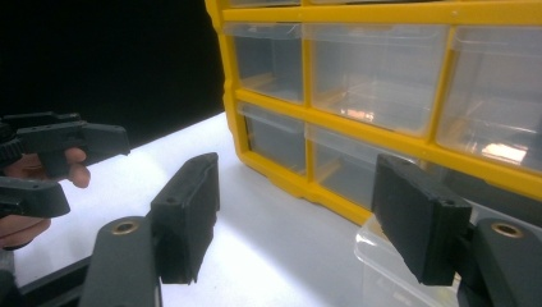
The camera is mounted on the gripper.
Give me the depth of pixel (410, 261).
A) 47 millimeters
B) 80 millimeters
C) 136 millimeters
B) 80 millimeters
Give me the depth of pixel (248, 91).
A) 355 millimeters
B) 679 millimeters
A) 355 millimeters
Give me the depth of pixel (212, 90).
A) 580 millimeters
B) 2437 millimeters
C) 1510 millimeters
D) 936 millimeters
A) 580 millimeters
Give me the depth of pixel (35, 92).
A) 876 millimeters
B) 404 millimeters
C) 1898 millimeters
B) 404 millimeters
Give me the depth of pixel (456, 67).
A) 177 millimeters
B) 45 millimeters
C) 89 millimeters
A) 177 millimeters
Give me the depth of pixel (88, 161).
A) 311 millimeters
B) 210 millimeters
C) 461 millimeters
C) 461 millimeters
